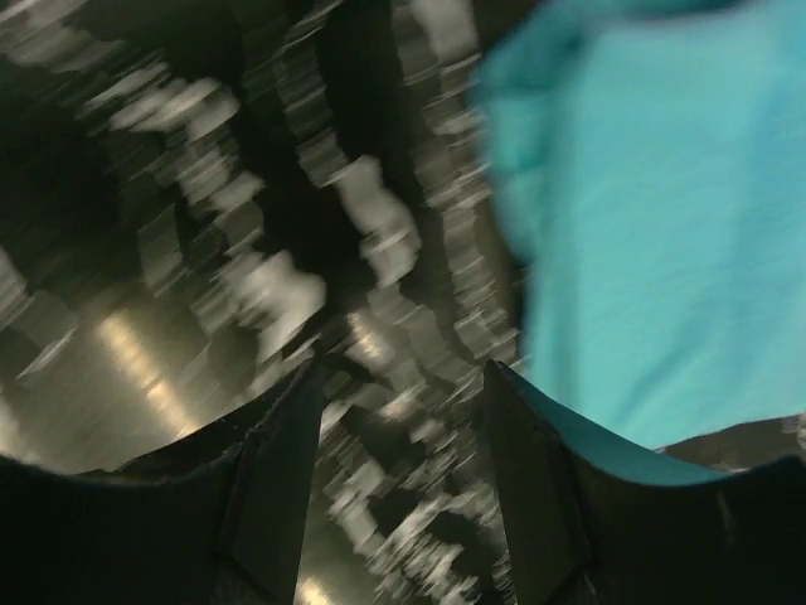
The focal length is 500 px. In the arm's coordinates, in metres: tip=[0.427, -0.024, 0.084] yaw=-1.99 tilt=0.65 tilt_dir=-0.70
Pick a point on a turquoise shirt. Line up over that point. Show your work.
Turquoise shirt: at (645, 150)
Spot straight below the gripper: (369, 312)
Offset right in the image ≈ 0.123 m
Offset up in the image ≈ 0.069 m
Image right, in the arm's axes = (cos(yaw), sin(yaw)) = (cos(-1.99), sin(-1.99)) = (-0.407, -0.913)
Image up, in the arm's axes = (-sin(yaw), cos(yaw)) = (0.913, -0.407)
Move = offset right × image right + offset up × image up = 0.123 × (-0.407, -0.913) + 0.069 × (0.913, -0.407) = (0.013, -0.140) m
Target = tip + move = (0.427, -0.024) + (0.013, -0.140) = (0.440, -0.164) m
Length of the move = √(0.013² + (-0.140)²) = 0.141 m
Already lined up (within 0.02 m)? 0.141 ≥ 0.02, so no
